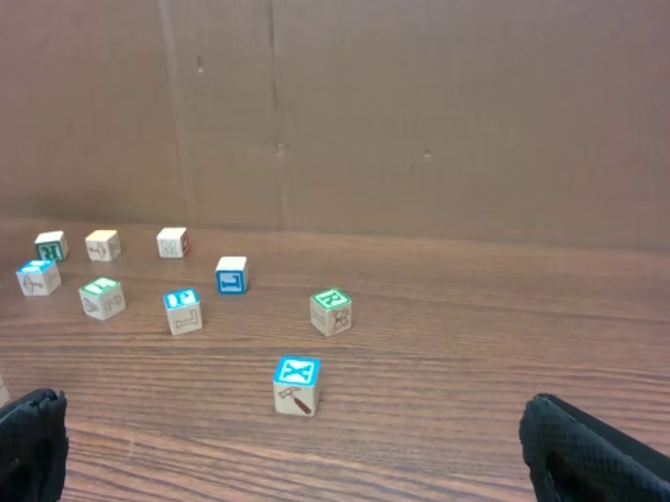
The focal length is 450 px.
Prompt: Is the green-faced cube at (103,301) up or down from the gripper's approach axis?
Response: down

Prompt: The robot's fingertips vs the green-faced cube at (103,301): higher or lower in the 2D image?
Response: lower

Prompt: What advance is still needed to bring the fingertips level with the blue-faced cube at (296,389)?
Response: 17.9 centimetres

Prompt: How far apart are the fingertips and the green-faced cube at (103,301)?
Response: 40.9 centimetres

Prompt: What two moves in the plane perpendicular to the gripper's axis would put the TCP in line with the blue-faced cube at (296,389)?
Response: 0.8 centimetres left, 15.4 centimetres down

